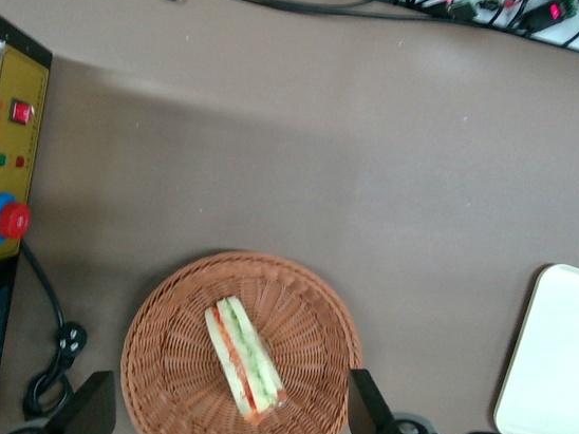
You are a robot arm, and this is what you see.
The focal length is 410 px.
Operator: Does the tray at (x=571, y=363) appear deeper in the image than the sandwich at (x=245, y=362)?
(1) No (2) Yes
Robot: 2
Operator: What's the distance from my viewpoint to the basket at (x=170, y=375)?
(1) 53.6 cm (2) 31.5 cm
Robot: 1
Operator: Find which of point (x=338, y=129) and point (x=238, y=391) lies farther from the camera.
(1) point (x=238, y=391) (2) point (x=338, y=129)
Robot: 2
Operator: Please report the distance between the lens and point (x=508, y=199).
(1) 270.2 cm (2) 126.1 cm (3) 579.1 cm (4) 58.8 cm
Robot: 4
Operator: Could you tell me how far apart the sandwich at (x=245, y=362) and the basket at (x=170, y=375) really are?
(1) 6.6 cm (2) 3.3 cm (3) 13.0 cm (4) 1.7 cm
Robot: 3
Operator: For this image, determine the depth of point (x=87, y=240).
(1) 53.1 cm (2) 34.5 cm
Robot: 1
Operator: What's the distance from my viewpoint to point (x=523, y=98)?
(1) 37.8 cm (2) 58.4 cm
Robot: 2
